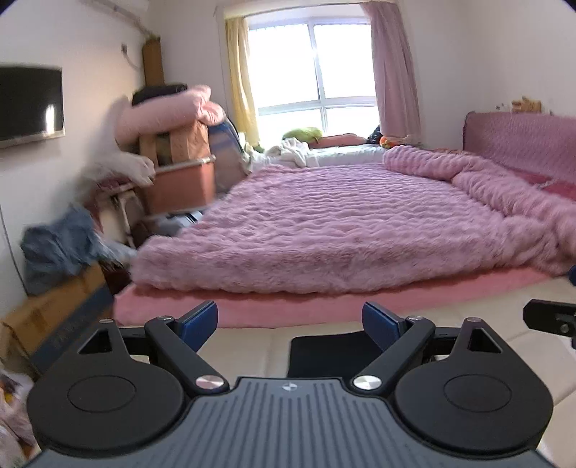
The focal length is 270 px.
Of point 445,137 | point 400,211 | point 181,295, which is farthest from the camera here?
point 445,137

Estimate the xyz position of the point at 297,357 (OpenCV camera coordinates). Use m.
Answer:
(0.014, 0.184, 0.391)

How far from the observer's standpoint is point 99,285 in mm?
1140

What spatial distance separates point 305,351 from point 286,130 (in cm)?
241.6

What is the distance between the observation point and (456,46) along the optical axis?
1661 mm

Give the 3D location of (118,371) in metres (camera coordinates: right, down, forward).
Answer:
(-0.046, 0.036, 0.056)

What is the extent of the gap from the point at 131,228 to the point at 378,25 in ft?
8.541

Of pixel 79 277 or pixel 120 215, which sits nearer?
pixel 79 277

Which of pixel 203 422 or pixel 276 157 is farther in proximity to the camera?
pixel 276 157

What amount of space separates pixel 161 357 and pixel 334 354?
36.1 cm

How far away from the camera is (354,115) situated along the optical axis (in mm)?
2710

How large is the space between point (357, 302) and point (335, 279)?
6.9cm

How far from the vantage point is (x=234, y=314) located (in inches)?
21.94

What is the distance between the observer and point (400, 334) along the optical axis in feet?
0.313

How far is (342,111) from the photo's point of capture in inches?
106.31

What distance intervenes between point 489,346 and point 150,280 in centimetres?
67.6

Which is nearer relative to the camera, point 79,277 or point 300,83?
point 79,277

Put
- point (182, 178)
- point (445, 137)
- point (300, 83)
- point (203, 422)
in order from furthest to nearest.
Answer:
point (300, 83) > point (445, 137) > point (182, 178) > point (203, 422)

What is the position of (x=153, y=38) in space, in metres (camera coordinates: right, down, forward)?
(-1.293, -1.934, 1.764)

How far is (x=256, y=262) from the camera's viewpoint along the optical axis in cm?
57.9

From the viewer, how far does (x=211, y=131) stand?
6.646 feet

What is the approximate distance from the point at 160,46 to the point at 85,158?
4.766ft

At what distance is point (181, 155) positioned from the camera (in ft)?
5.622
